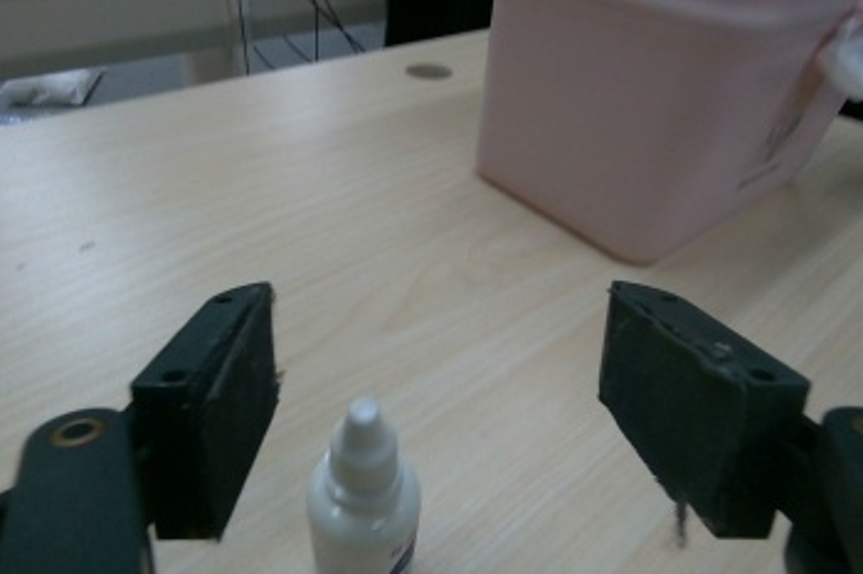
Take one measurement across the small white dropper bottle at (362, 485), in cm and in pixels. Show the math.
True size ≈ 2.9 cm
Opposite edges: (311, 485), (417, 485)
Size in pixels = 417 − 311 = 106 px
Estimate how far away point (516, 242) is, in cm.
32.3
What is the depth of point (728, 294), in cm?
29.4
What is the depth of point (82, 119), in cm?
42.7
